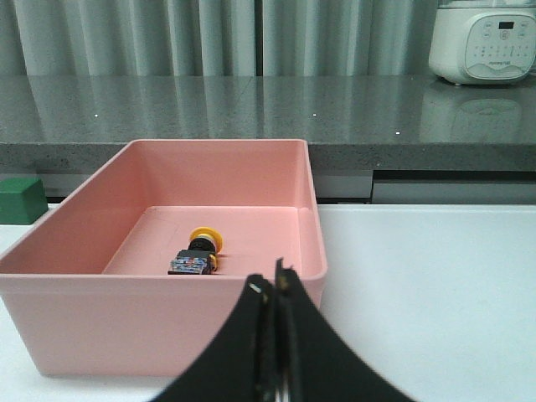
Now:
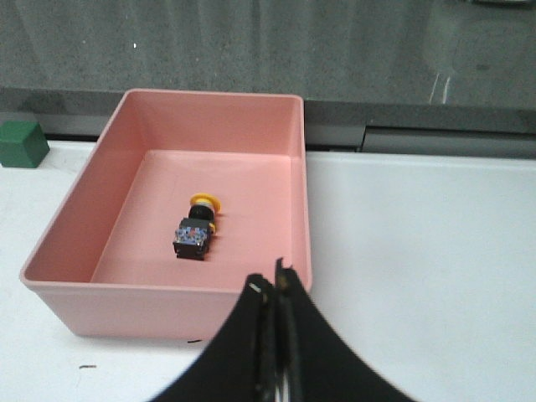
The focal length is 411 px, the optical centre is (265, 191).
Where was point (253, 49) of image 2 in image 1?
[256, 115]
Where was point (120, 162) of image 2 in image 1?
[118, 203]
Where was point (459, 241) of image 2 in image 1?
[494, 273]
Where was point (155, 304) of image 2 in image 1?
[140, 309]
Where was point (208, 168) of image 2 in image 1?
[211, 218]
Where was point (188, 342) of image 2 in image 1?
hidden
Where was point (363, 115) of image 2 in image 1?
[369, 159]
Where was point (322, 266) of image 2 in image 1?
[340, 300]
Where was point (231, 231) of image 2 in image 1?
[235, 270]
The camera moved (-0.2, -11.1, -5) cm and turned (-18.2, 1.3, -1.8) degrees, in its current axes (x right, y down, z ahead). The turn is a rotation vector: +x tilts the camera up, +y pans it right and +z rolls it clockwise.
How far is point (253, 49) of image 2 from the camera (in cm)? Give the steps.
Match in image 1: (256, 115)
Lens distortion: small
Corrected for the turn = (256, 115) rotated by (18.2, -1.3, 1.8) degrees = (250, -34)
Parallax in y = -34 - 49 = -83 px
Pixels from centre = -34 - 191 = -225 px
Depth = (focal length · move down - pixels from centre · move ahead) / parallax = (411 · (-11.1) - (-225) · (-5)) / (-83) = (-4562.1 - 1125) / (-83) = -5687.1 / (-83) = 68.5 cm
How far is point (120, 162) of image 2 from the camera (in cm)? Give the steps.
Match in image 1: (118, 203)
Lens distortion: small
Corrected for the turn = (118, 203) rotated by (18.2, -1.3, 1.8) degrees = (102, 63)
Parallax in y = 63 - 162 = -99 px
Pixels from centre = 63 - 191 = -128 px
Depth = (focal length · move down - pixels from centre · move ahead) / parallax = (411 · (-11.1) - (-128) · (-5)) / (-99) = (-4562.1 - 640) / (-99) = -5202.1 / (-99) = 52.5 cm
